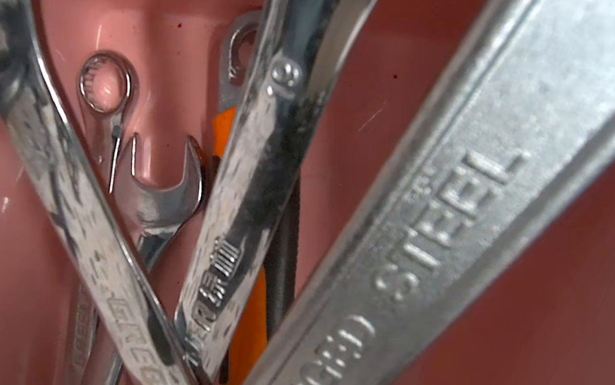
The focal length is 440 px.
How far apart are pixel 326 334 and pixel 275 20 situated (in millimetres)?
51

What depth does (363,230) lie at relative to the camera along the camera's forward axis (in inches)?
2.76

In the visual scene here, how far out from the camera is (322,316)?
7.5cm

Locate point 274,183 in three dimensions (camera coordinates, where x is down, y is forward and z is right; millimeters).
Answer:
(-1, 90, -7)

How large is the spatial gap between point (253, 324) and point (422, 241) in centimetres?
6.2

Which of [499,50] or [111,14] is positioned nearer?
[499,50]

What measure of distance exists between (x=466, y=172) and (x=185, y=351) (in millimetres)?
77

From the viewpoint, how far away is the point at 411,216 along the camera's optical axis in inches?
2.73

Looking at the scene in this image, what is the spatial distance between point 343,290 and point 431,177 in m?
0.02

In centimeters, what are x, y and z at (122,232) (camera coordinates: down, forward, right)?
(0.9, 9.5, -4.3)

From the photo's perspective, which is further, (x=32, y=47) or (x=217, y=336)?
(x=217, y=336)

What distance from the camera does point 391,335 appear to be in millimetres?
75

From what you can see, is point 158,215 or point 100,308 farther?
point 158,215

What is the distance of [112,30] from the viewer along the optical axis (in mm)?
151

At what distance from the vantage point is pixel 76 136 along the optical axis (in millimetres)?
87

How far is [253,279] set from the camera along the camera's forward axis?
0.336 feet

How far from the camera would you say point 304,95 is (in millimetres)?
82

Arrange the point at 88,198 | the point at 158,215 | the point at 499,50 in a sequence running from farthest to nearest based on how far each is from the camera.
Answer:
1. the point at 158,215
2. the point at 88,198
3. the point at 499,50

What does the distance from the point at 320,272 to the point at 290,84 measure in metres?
0.03

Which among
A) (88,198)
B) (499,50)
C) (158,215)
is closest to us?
(499,50)

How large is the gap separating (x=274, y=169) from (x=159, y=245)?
7.6 cm

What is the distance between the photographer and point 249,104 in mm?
84

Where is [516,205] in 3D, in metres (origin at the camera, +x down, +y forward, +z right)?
(0.002, 0.069, 0.028)
